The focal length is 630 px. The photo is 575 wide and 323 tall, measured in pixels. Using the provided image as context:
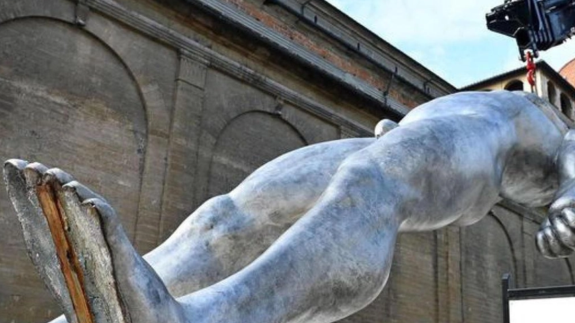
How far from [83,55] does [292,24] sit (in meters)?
6.87

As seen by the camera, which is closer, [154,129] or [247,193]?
[247,193]

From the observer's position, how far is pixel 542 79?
83.2ft

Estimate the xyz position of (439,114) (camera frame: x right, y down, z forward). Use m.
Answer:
(0.49, -0.15, 2.00)

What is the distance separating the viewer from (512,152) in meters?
2.19

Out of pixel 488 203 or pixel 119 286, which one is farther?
pixel 488 203

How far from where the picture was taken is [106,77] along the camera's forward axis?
404 inches

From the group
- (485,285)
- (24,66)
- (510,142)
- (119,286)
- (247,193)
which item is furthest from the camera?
(485,285)

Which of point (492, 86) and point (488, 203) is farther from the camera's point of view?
point (492, 86)

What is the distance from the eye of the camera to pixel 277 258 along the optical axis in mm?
1269

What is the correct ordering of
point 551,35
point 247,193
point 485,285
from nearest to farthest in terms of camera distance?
point 247,193 → point 551,35 → point 485,285

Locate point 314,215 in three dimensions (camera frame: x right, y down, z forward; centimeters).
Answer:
(6, 12, 141)

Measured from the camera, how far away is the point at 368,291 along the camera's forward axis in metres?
1.40

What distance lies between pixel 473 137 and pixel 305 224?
2.59ft

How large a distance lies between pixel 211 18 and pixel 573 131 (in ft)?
33.5

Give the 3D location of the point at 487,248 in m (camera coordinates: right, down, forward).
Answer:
(5.89, 2.57, 18.31)

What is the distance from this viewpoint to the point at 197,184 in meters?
11.1

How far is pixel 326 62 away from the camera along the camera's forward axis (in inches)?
636

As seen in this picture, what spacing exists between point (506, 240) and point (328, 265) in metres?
19.5

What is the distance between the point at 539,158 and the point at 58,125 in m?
8.31

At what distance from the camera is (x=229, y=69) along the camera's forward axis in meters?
12.2

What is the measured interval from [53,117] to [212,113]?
10.4ft

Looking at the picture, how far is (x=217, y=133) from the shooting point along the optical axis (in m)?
11.7
